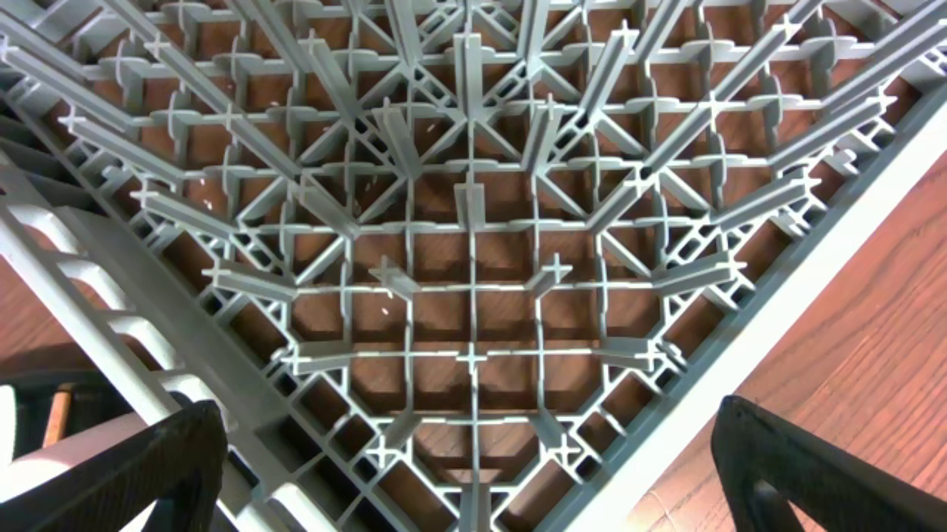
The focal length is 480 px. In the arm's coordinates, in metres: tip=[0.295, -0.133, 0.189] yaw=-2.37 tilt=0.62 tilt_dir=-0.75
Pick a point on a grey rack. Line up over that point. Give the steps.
Grey rack: pixel (474, 222)
Spot straight below the gripper: (480, 386)
Error right in the image ≈ -0.003 m
Error up in the image ≈ 0.090 m
Image right, in the arm's axes = (cos(yaw), sin(yaw)) = (cos(-2.37), sin(-2.37)) = (-0.717, -0.697)
Image up, in the arm's axes = (-sin(yaw), cos(yaw)) = (0.697, -0.717)
Move = error right × image right + error up × image up = -0.003 × (-0.717, -0.697) + 0.090 × (0.697, -0.717) = (0.065, -0.062) m
Target = tip + move = (0.295, -0.133) + (0.065, -0.062) = (0.360, -0.195) m
Length of the move = √(0.065² + (-0.062)²) = 0.090 m
Lined up before moving (within 0.02 m)? 0.090 ≥ 0.02, so no
